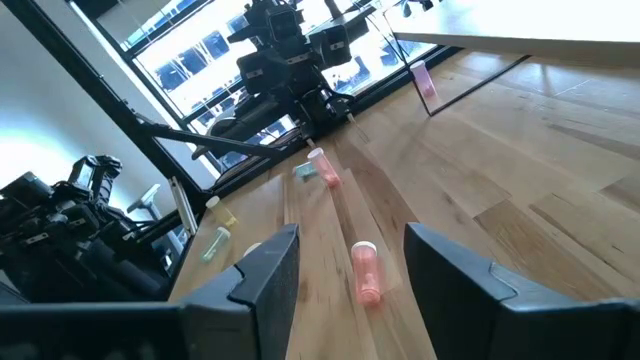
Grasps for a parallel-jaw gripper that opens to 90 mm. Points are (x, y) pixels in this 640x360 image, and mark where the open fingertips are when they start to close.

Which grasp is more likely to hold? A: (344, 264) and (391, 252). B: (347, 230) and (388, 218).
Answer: A

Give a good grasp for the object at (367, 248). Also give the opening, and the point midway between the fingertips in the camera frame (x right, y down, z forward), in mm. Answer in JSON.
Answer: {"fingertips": [[336, 272], [399, 252]], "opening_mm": 73, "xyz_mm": [42, 88, 341]}

